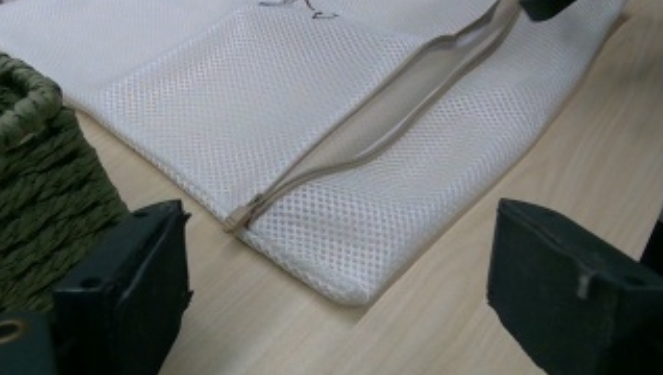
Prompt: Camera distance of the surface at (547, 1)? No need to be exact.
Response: Maybe 12 inches.

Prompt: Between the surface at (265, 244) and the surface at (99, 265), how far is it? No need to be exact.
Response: That's roughly 6 inches.

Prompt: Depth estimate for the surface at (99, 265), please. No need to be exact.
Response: About 3 inches.

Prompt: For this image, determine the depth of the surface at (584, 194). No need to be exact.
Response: Depth: 10 inches.

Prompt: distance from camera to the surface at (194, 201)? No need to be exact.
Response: The camera is 10 inches from the surface at (194, 201).

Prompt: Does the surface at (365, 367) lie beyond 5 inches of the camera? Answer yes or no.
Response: yes

